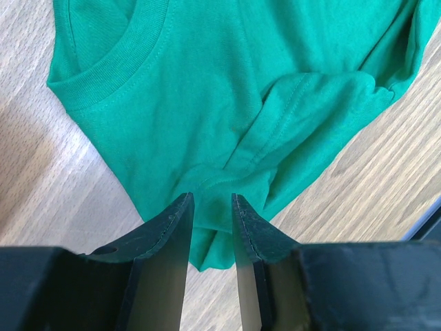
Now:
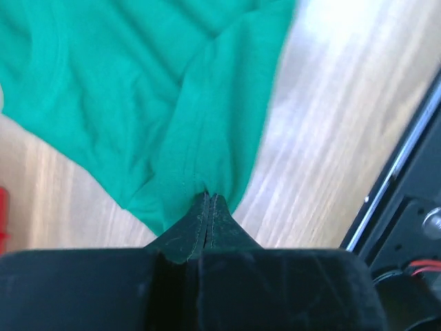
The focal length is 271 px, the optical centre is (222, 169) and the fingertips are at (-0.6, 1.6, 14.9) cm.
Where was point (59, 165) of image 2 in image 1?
[84, 165]
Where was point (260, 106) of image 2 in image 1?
[321, 162]
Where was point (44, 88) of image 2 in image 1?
[123, 78]
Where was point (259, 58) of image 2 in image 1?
[346, 121]
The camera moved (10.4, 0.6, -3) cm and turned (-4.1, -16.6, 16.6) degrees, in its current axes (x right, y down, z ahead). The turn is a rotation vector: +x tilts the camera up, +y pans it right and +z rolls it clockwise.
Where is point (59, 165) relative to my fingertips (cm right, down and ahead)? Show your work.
In image 1: (84, 165)
Lens distortion: small
Without the rotation = (84, 165) rotated by (4.1, 16.6, -16.6) degrees = (173, 172)
Shift in x = 173 - 59 = 114 px
Pixels from centre = 173 - 222 = -49 px
Depth = (focal length · move right - pixels from centre · move ahead) / shift = (271 · 10.4 - (-49) · (-3)) / 114 = (2818.4 - 147) / 114 = 2671.4 / 114 = 23.4 cm
Right of the camera ≈ -14.3 cm
Down from the camera ≈ -0.3 cm
Offset = (right, down, depth) - fingertips = (-14.3, -0.3, 23.4) - (-0.6, 1.6, 14.9) = (-13.7, -1.9, 8.5) cm
Would closing now pinch that exact spot? no
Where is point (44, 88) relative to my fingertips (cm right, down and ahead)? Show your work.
In image 1: (123, 78)
Lens distortion: small
Without the rotation = (123, 78) rotated by (4.1, 16.6, -16.6) degrees = (180, 83)
Shift in x = 180 - 44 = 136 px
Pixels from centre = 180 - 222 = -42 px
Depth = (focal length · move right - pixels from centre · move ahead) / shift = (271 · 10.4 - (-42) · (-3)) / 136 = (2818.4 - 126) / 136 = 2692.4 / 136 = 19.8 cm
Right of the camera ≈ -13.2 cm
Down from the camera ≈ -6.0 cm
Offset = (right, down, depth) - fingertips = (-13.2, -6.0, 19.8) - (-0.6, 1.6, 14.9) = (-12.6, -7.6, 4.9) cm
Would closing now pinch that exact spot? no
